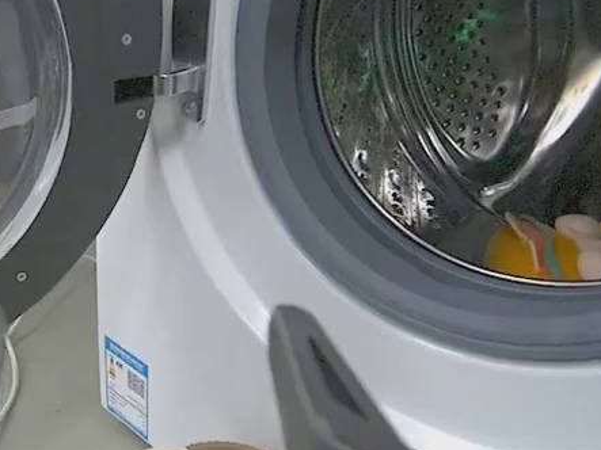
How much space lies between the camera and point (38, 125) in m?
0.372

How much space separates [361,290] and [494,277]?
0.087m

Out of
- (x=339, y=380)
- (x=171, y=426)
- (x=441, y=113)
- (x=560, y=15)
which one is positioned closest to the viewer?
(x=339, y=380)

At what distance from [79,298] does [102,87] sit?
0.600 meters

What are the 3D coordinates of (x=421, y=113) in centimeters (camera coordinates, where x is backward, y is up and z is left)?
(-84.4, 12.7, -13.2)

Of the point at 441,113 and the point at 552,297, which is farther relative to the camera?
the point at 441,113

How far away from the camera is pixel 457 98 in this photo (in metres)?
0.826

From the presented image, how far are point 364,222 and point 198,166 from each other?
13.8cm

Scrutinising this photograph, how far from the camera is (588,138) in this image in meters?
0.774

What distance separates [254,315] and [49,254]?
17.7 centimetres

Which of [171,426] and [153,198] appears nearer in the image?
[153,198]

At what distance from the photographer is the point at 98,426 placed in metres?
0.757

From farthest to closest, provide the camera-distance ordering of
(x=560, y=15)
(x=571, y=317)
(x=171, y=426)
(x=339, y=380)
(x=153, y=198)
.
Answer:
(x=560, y=15) → (x=171, y=426) → (x=153, y=198) → (x=571, y=317) → (x=339, y=380)

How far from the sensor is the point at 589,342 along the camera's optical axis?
422 mm

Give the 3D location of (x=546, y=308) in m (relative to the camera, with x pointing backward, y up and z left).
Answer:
(-0.442, -0.051, -0.142)

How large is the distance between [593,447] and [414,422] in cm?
11.2

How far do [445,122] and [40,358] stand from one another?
588 millimetres

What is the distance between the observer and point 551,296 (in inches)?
17.92

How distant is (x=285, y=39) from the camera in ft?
1.624

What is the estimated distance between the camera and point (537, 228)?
2.206 ft

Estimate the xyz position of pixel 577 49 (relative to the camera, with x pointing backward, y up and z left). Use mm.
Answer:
(-752, 169, -260)

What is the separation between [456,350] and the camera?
18.70 inches

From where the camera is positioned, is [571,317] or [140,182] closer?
[571,317]
